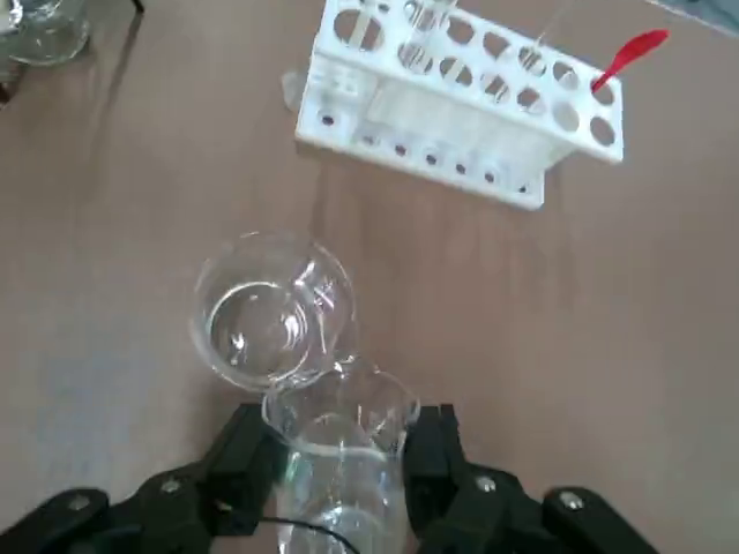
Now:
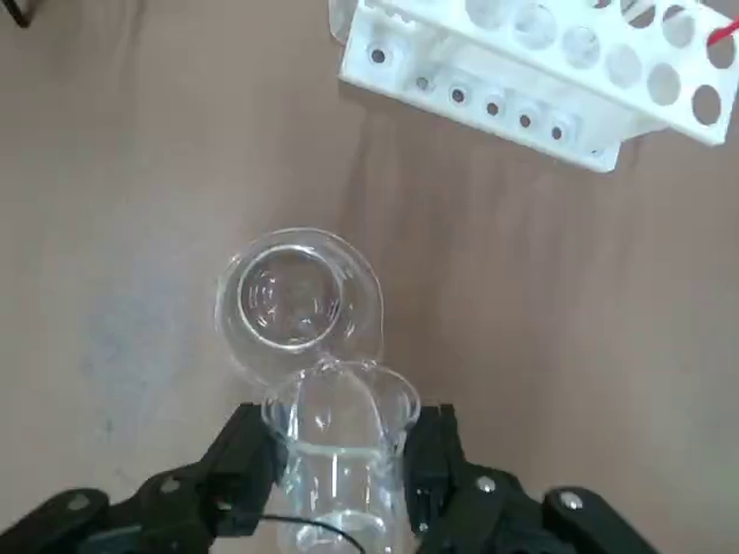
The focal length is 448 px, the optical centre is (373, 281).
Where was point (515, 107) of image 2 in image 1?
[450, 158]
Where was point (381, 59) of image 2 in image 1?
[330, 123]
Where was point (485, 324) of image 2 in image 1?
[454, 351]
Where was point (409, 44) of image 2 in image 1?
[353, 109]
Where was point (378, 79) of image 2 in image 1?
[329, 136]
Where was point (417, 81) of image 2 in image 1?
[363, 138]
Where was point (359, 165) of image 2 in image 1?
[318, 210]
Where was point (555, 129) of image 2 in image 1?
[488, 175]
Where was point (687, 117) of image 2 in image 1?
[589, 140]
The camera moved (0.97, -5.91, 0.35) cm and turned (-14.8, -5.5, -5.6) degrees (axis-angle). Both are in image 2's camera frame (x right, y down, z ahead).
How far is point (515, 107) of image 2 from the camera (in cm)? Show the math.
Match in image 1: (450, 158)
Lens distortion: small
With the camera's turn undone = (450, 158) rotated by (14.8, 5.5, 5.6) degrees = (527, 28)
Shift in y = 28 - 107 = -79 px
Pixels from centre = 28 - 281 = -253 px
Depth = (focal length * move down - pixels from centre * move ahead) / shift = (448 * (-5.91) - (-253) * 0.35) / (-79) = (-2647.68 - (-88.55)) / (-79) = -2559.13 / (-79) = 32.4 cm
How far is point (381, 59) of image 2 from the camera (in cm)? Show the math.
Match in image 1: (330, 123)
Lens distortion: small
With the camera's turn undone = (330, 123) rotated by (14.8, 5.5, 5.6) degrees = (394, -25)
Shift in y = -25 - 59 = -84 px
Pixels from centre = -25 - 281 = -306 px
Depth = (focal length * move down - pixels from centre * move ahead) / shift = (448 * (-5.91) - (-306) * 0.35) / (-84) = (-2647.68 - (-107.1)) / (-84) = -2540.58 / (-84) = 30.2 cm
